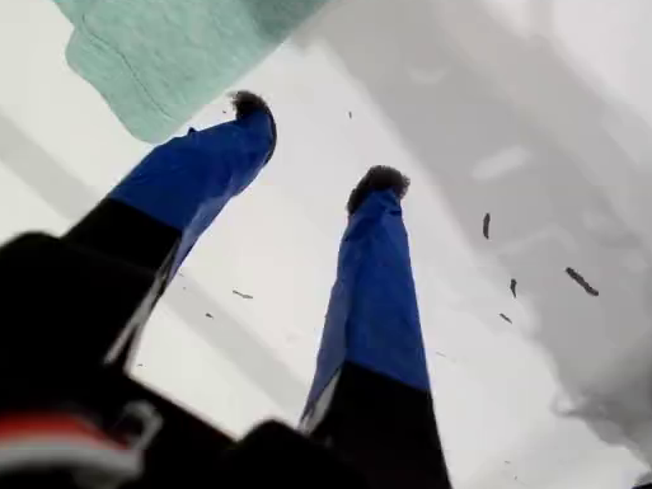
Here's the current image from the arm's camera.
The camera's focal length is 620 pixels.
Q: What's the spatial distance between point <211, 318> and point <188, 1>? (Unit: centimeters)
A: about 16.3 centimeters
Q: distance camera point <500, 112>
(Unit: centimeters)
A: about 19.3 centimeters
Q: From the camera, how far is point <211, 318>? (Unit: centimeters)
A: about 31.8 centimeters
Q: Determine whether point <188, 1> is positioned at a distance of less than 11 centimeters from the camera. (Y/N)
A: N
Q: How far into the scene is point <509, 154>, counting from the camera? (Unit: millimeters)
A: about 201 millimeters
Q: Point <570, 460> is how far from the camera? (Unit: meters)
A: about 0.285 meters
